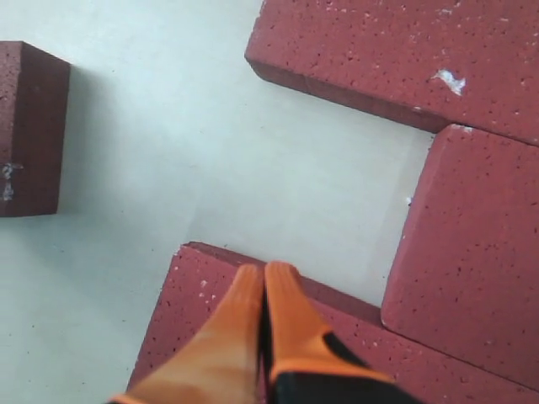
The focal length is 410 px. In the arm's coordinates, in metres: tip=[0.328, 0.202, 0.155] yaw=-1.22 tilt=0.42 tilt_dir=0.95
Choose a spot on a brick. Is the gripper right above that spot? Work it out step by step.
Brick: pixel (34, 77)
Spot straight below the gripper: (322, 229)
Gap right in the picture: about -0.198 m
Gap up in the picture: about 0.100 m
Picture right, in the arm's axes = (cos(yaw), sin(yaw)) = (cos(-1.22), sin(-1.22)) = (0.344, -0.939)
Picture up, in the arm's axes = (-sin(yaw), cos(yaw)) = (0.939, 0.344)
Move = gap right * picture right + gap up * picture up = -0.198 * (0.344, -0.939) + 0.100 * (0.939, 0.344) = (0.026, 0.220) m
Target = tip + move = (0.328, 0.202) + (0.026, 0.220) = (0.354, 0.422) m
Length of the move = sqrt(0.026^2 + 0.220^2) = 0.222 m
Lined up (within 0.02 m)? 0.222 >= 0.02, so no
